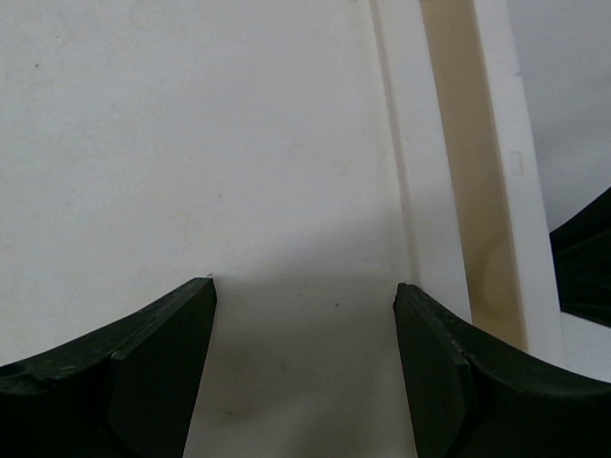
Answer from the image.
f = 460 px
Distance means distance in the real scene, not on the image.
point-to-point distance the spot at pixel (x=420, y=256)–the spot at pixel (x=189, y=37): 4.4in.
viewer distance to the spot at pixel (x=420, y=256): 5.9in.
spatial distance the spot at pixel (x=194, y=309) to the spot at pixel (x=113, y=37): 4.1in.
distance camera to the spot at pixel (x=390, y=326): 5.8in.
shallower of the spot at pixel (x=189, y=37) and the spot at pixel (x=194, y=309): The spot at pixel (x=194, y=309).
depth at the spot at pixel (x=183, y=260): 6.0in.
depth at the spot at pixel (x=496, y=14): 6.2in.
